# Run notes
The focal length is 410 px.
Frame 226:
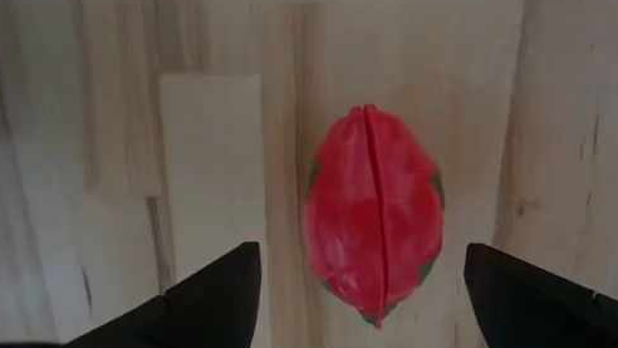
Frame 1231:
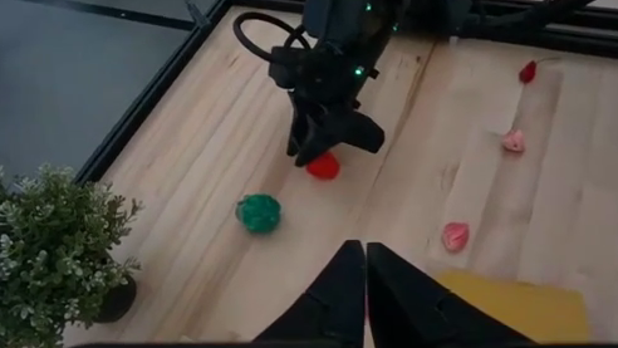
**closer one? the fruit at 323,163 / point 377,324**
Point 377,324

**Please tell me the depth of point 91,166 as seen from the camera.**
60.9 cm

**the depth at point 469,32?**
60.3 cm

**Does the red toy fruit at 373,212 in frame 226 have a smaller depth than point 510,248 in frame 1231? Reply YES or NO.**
YES

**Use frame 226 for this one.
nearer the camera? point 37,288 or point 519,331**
Point 519,331

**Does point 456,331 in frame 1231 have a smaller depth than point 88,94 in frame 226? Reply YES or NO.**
YES

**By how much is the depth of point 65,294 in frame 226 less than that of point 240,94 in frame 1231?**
44.4 cm

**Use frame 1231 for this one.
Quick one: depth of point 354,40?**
42.4 cm

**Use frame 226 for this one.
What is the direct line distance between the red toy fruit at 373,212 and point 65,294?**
16.9 cm

